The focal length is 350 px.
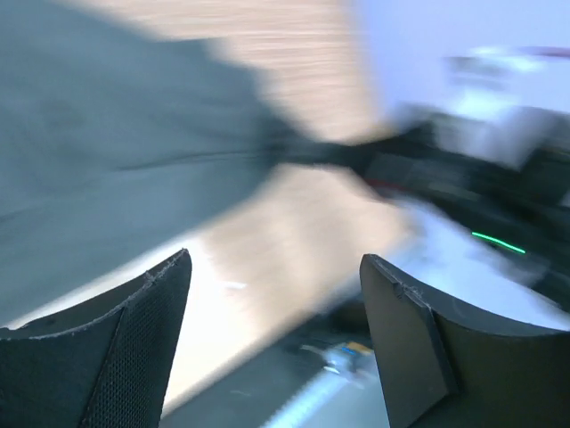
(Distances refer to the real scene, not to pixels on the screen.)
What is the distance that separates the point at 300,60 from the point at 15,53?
37.9cm

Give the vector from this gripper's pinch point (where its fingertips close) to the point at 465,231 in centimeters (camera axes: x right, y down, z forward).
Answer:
(16.0, -0.5, 15.3)

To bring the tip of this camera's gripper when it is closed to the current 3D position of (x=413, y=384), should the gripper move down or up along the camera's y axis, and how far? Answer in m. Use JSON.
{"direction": "down", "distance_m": 0.026}

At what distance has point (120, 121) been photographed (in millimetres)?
385

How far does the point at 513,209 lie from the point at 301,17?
18.40 inches

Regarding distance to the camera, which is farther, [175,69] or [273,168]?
[273,168]

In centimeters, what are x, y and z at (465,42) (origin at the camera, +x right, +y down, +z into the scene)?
(30.7, -29.7, 59.2)

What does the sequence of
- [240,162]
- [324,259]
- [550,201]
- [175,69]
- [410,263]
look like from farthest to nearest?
[410,263] > [324,259] > [240,162] > [175,69] > [550,201]

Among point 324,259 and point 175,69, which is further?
point 324,259

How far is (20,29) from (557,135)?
46.8 centimetres

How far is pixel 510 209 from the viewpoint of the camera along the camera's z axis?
271 mm

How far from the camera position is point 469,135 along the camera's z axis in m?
0.29

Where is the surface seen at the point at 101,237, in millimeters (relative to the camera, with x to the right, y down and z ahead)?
(-194, 23, 365)

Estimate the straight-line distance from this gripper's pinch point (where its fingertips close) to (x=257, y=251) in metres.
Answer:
0.34

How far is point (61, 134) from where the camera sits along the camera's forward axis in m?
0.35

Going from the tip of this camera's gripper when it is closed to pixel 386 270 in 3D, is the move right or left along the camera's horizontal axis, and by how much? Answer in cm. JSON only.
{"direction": "right", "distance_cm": 3.7}

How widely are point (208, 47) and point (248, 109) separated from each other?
9.4 cm

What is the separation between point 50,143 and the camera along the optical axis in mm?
342

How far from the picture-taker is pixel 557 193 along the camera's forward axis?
245 mm

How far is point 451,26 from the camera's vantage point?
599mm

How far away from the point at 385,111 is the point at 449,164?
44.8 cm

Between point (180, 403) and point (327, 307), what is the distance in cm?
25.6

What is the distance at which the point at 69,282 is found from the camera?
0.34m

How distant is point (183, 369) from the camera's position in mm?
411

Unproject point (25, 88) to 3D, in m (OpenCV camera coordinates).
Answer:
(-0.250, -0.122, 0.332)

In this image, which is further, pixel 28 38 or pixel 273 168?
pixel 273 168

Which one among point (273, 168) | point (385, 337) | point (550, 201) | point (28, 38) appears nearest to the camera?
point (385, 337)
